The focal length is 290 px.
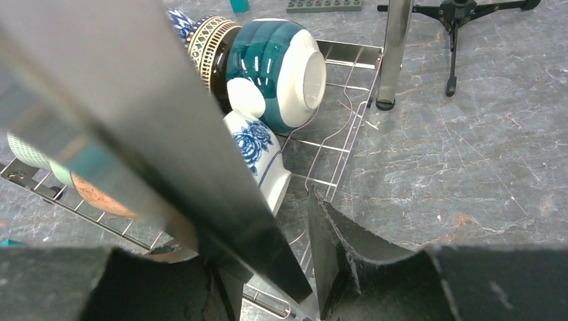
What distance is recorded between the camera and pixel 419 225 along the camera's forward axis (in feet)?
0.924

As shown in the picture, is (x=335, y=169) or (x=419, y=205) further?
(x=335, y=169)

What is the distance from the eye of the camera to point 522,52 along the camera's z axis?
1.204ft

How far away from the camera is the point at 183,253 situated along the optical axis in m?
0.070

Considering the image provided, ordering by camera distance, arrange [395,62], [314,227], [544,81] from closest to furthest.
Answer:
[314,227]
[395,62]
[544,81]

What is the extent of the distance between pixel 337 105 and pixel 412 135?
0.331 ft

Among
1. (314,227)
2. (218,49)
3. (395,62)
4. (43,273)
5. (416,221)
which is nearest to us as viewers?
(43,273)

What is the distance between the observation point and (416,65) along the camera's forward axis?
38.9cm

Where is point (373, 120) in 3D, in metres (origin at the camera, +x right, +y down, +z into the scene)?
(0.112, -0.051, 0.356)

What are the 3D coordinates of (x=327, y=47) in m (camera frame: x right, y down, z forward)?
(0.062, -0.157, 0.397)

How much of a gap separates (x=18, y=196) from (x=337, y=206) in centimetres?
44.2

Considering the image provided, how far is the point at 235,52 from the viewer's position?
248 millimetres

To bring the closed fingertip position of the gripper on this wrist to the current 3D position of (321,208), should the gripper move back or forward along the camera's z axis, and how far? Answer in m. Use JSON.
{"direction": "back", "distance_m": 0.039}

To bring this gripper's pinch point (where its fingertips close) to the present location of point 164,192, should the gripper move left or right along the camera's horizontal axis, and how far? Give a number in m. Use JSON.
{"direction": "left", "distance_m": 0.018}

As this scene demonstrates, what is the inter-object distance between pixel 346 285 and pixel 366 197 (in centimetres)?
25.8

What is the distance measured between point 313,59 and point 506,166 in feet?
0.748

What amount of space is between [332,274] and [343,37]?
43.8 centimetres

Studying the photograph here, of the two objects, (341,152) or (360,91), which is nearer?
(341,152)

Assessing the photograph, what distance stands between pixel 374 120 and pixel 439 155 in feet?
0.272

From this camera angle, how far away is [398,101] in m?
0.363

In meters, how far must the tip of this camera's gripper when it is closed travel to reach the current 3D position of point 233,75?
0.140

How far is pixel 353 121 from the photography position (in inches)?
13.99

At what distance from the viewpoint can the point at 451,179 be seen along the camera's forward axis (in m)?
0.300

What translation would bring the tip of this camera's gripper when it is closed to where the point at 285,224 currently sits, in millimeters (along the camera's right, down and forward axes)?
(5, 50, 159)

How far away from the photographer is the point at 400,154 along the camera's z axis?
0.325 m

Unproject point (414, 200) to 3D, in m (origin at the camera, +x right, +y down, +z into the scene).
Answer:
(0.135, 0.041, 0.296)

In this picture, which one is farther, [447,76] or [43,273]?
[447,76]
